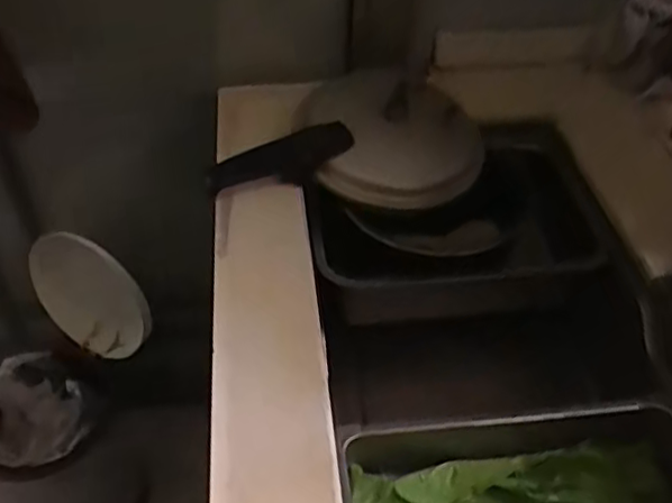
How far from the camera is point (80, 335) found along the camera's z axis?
1.301 meters

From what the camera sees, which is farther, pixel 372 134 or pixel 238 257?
pixel 372 134

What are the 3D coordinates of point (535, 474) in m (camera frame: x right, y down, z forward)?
(0.200, 0.223, 0.698)

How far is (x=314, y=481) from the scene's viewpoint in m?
0.572

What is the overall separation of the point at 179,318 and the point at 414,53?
0.791m

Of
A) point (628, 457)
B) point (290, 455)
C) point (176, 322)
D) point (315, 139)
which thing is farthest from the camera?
point (176, 322)

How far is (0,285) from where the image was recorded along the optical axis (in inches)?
50.87

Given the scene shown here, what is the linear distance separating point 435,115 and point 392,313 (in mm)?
256

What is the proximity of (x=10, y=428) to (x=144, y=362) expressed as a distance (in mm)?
402

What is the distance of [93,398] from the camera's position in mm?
1188

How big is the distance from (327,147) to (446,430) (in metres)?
0.359

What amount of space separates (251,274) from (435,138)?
311 mm

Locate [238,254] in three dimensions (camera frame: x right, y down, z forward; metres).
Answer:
(-0.106, 0.003, 0.762)

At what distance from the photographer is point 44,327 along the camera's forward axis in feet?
4.325

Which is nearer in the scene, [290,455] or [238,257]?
[290,455]

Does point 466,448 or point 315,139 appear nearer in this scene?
point 466,448

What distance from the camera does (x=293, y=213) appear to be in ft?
2.654

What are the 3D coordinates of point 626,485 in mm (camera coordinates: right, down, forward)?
(288, 233, 692)

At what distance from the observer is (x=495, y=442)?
0.715 meters

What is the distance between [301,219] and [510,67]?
1.481 ft

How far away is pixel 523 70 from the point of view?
3.429ft

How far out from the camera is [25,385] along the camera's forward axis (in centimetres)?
118.7

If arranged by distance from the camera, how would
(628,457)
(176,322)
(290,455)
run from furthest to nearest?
(176,322) → (628,457) → (290,455)
